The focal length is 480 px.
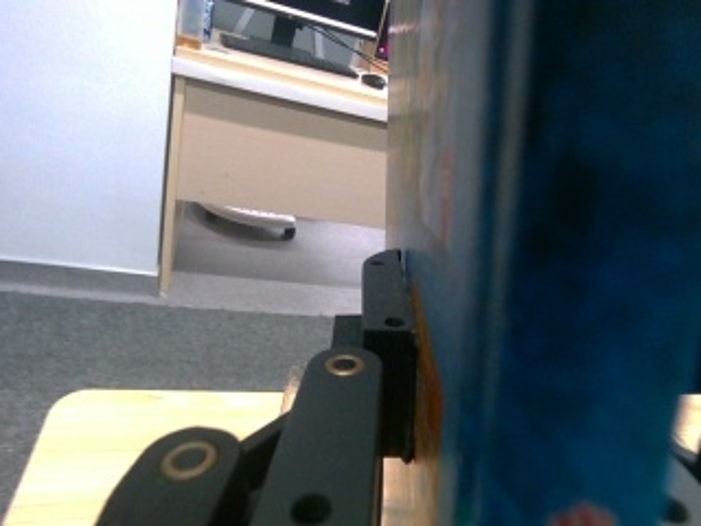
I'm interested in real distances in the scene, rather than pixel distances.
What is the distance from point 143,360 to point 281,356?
1.190 feet

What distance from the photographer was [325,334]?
151.8 cm

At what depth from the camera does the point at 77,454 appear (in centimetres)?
35.0

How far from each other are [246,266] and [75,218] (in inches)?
23.21

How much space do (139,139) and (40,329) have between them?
0.553 m

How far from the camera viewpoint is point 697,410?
0.601 meters

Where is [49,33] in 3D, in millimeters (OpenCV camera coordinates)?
(-681, -519, 1092)

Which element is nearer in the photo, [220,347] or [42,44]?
[42,44]

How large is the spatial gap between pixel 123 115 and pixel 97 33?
187 millimetres

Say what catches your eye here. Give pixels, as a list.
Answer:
- book [564, 264]

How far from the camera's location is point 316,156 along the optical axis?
139.8cm

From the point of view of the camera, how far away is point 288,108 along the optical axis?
4.289 feet

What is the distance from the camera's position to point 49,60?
111.8cm

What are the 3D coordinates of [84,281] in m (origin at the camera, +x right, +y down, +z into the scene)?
(-0.771, 0.054, 1.402)

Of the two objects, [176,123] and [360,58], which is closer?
[176,123]

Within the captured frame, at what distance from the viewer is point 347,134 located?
1.378 meters

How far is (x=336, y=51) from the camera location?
1880 millimetres

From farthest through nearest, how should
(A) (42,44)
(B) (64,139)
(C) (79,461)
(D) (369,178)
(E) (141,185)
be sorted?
(D) (369,178) → (E) (141,185) → (B) (64,139) → (A) (42,44) → (C) (79,461)
